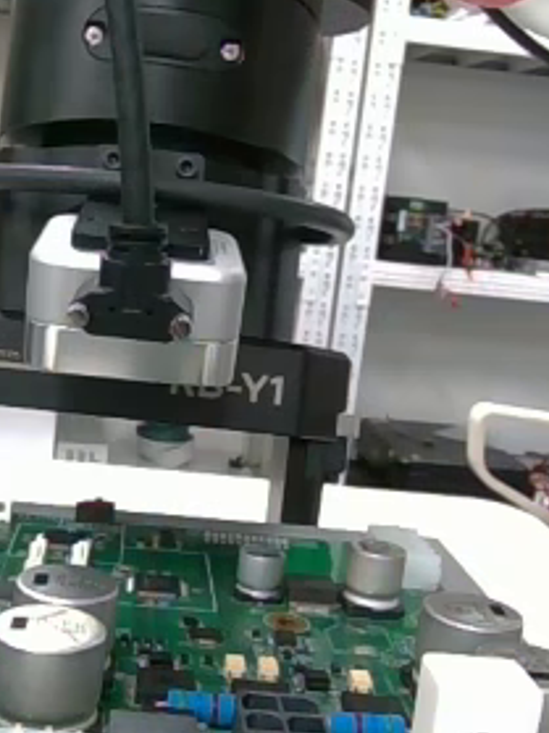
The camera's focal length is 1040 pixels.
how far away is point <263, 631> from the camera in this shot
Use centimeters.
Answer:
Looks like 22.3 centimeters.
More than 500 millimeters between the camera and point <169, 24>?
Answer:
no
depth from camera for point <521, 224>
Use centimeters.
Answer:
I'd say 296.8 centimeters.
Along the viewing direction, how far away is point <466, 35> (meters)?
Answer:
It's about 2.539 meters away.
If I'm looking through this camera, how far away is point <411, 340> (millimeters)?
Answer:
Roughly 3035 millimeters from the viewpoint.
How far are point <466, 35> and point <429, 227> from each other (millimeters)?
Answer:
approx 456 millimeters
